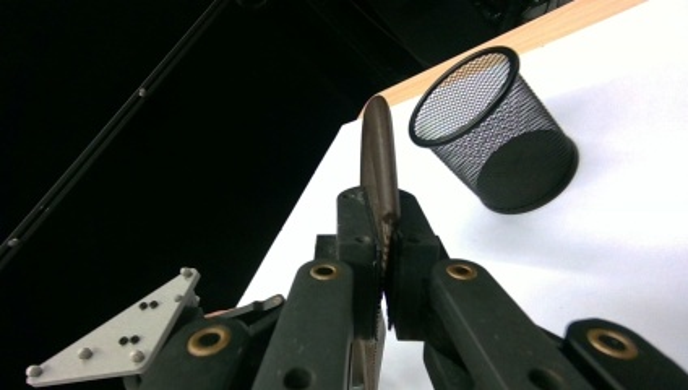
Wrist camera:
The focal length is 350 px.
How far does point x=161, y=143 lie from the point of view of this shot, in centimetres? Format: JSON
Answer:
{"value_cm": 116.8}
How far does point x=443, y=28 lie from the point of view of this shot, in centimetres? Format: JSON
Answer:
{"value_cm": 155.3}
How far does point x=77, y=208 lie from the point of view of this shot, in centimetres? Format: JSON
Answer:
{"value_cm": 105.9}
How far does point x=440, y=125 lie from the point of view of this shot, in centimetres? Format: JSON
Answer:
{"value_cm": 29.6}
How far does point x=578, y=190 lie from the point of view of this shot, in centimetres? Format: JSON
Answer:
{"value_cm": 24.9}
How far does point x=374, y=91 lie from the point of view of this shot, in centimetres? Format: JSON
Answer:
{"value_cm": 165.5}
